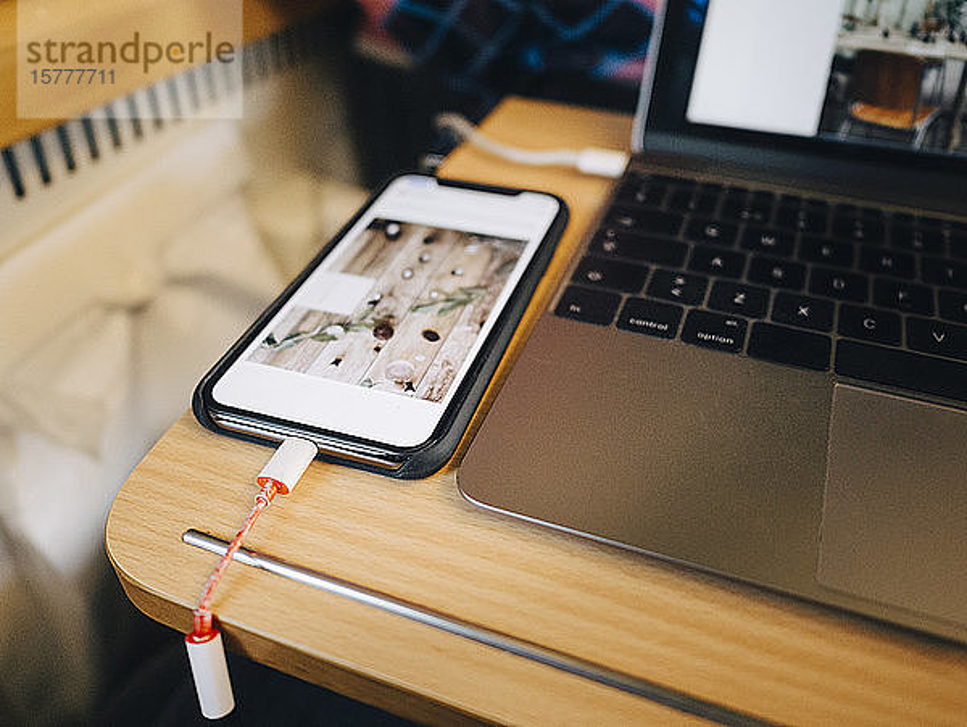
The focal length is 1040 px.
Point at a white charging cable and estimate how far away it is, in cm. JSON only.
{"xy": [205, 618], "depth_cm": 28.7}
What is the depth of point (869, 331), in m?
0.358
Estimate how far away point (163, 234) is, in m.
0.516
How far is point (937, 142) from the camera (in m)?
0.417
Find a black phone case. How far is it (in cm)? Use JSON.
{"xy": [460, 400], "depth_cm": 32.7}
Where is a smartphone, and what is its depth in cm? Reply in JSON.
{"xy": [389, 326], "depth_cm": 35.8}
